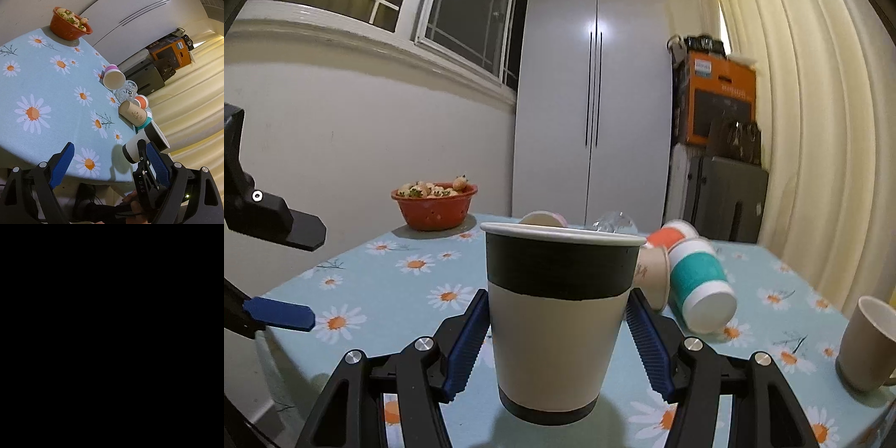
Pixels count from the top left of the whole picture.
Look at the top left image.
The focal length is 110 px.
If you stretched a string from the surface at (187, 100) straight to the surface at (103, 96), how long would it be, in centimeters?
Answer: 115.3 cm
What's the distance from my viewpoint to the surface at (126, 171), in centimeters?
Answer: 24.8 cm
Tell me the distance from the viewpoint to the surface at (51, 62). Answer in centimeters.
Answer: 20.3 cm
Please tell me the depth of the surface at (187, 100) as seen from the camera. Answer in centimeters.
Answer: 101.7 cm
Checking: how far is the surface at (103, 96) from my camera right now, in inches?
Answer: 12.7 in
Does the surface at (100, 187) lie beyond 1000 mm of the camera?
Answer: no
